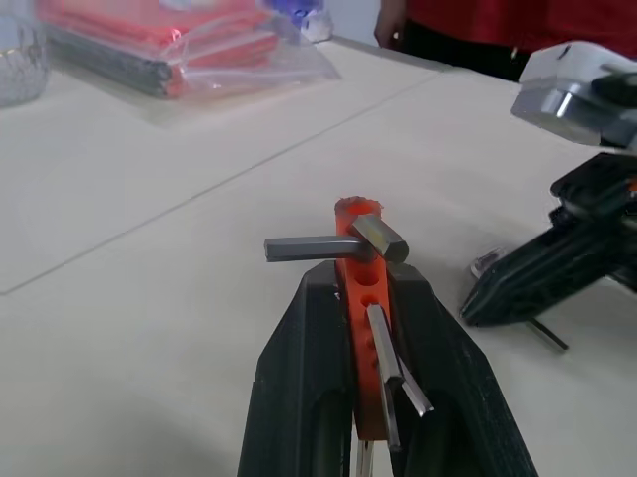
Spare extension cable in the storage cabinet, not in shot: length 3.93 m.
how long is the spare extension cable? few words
3.93 m
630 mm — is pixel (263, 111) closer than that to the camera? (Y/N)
Y
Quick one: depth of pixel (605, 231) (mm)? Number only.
157
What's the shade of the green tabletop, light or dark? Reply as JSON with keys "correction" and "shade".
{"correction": "the tabletop is white, not green", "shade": "light"}
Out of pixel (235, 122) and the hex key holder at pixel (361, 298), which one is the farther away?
pixel (235, 122)
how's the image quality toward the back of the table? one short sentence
The back of the table is blurry and a bit washed out.
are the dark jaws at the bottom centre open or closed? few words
Closed on an orange part
